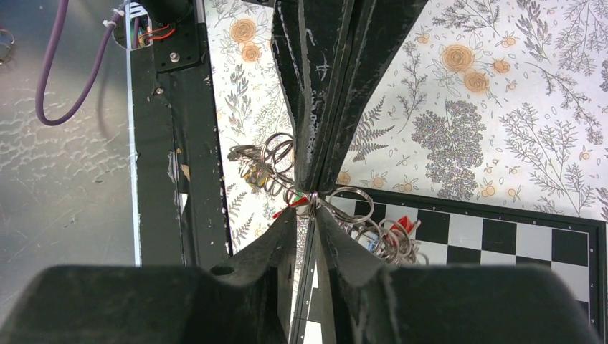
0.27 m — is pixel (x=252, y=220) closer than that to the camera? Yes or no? no
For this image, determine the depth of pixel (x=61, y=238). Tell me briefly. Looks like 0.424 m.
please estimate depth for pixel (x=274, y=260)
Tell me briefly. It's 0.084 m away.
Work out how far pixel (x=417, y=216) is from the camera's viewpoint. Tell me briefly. Its depth is about 0.354 m.
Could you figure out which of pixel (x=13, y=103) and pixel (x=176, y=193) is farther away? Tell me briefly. The farther one is pixel (x=13, y=103).
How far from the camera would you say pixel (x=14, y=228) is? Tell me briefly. I'd estimate 0.436 m.
